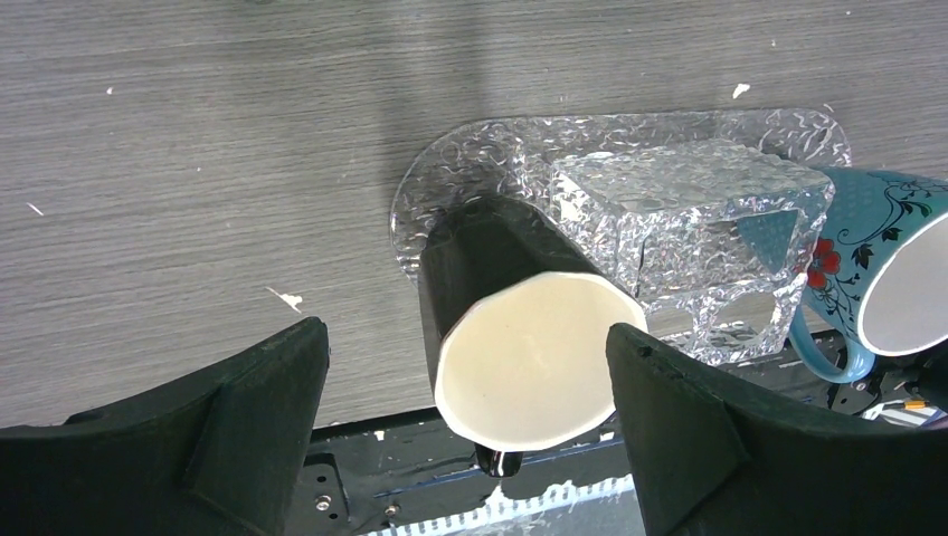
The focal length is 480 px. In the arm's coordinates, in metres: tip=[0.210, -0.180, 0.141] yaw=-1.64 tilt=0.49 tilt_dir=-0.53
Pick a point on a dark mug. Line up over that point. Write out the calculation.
Dark mug: at (521, 306)
Spot straight below the gripper: (454, 302)
Error right in the image ≈ 0.023 m
Error up in the image ≈ -0.002 m
Image right, in the arm's axes = (cos(yaw), sin(yaw)) = (cos(-1.64), sin(-1.64)) = (-0.069, -0.998)
Image up, in the arm's axes = (-sin(yaw), cos(yaw)) = (0.998, -0.069)
Move = error right × image right + error up × image up = 0.023 × (-0.069, -0.998) + (-0.002) × (0.998, -0.069) = (-0.004, -0.023) m
Target = tip + move = (0.210, -0.180) + (-0.004, -0.023) = (0.206, -0.203) m
Length of the move = √((-0.004)² + (-0.023)²) = 0.023 m
Lined up before the move (within 0.02 m)? 0.023 ≥ 0.02, so no
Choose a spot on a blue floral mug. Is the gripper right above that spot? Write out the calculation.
Blue floral mug: at (877, 274)
Spot straight below the gripper: (454, 302)
Error right in the image ≈ 0.185 m
Error up in the image ≈ -0.009 m (measured parallel to the ground, though from here the point appears above the landing spot)
Image right, in the arm's axes = (cos(yaw), sin(yaw)) = (cos(-1.64), sin(-1.64)) = (-0.069, -0.998)
Image up, in the arm's axes = (-sin(yaw), cos(yaw)) = (0.998, -0.069)
Move = error right × image right + error up × image up = 0.185 × (-0.069, -0.998) + (-0.009) × (0.998, -0.069) = (-0.022, -0.184) m
Target = tip + move = (0.210, -0.180) + (-0.022, -0.184) = (0.188, -0.364) m
Length of the move = √((-0.022)² + (-0.184)²) = 0.185 m
Lined up (within 0.02 m)? 0.185 ≥ 0.02, so no
